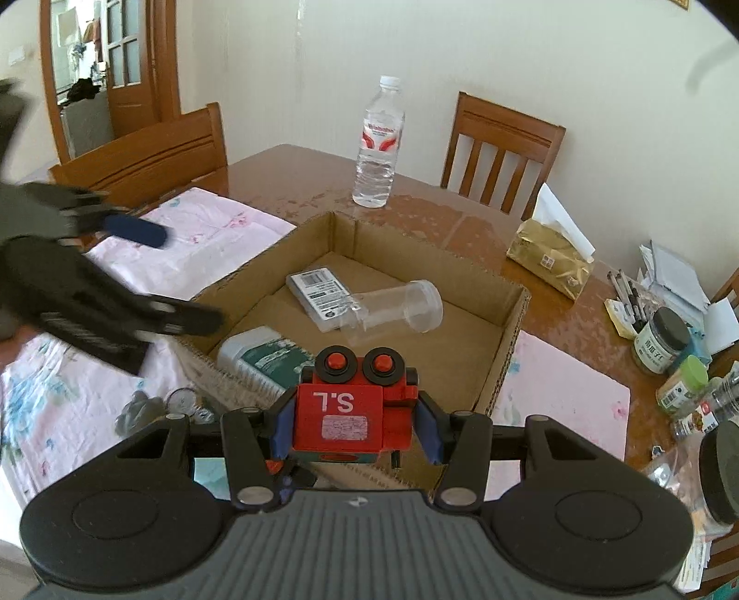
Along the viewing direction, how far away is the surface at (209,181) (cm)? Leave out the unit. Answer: 59.0
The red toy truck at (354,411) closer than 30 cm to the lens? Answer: yes
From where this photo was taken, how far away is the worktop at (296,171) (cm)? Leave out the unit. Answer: 63.4
